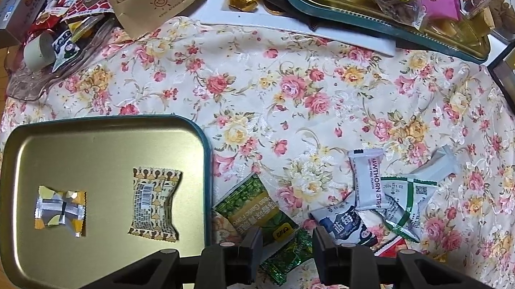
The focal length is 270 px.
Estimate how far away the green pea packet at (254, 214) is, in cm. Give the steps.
Physical size ≈ 6.2 cm
Edges: (233, 188), (276, 241)
Apparent size = √((276 − 233)² + (241 − 188)²) = 68 px
Depth = focal length × physical size ÷ apparent size = 270 × 6.2 ÷ 68 = 24.6 cm
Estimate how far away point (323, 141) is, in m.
0.27
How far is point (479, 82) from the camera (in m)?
0.28
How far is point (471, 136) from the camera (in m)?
0.28
